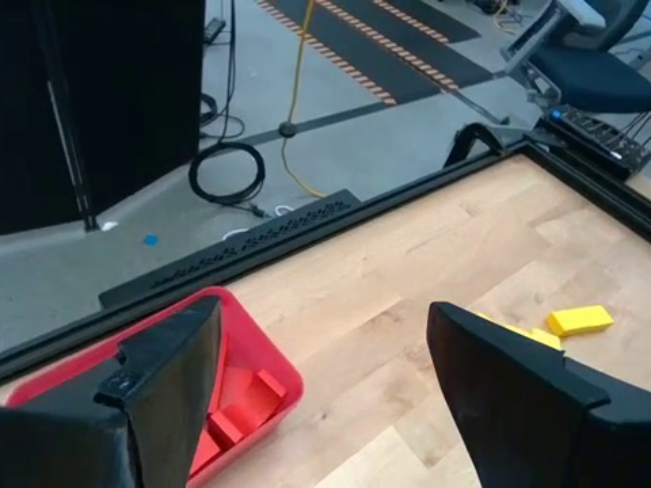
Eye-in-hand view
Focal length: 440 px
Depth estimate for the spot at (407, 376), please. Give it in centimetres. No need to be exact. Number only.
44
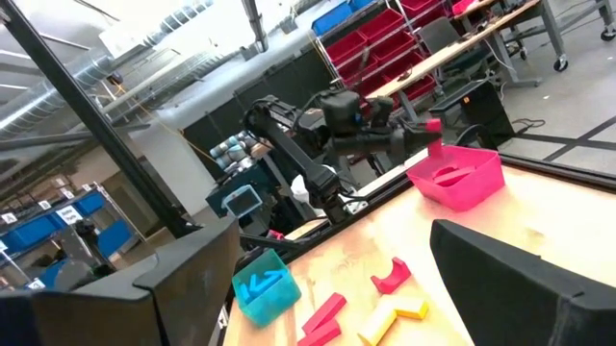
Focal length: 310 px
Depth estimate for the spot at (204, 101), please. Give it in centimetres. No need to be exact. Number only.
520
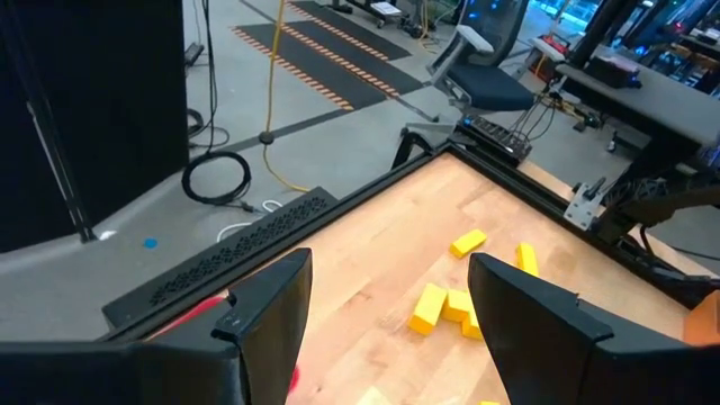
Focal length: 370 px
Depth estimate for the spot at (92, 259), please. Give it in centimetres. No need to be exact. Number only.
132
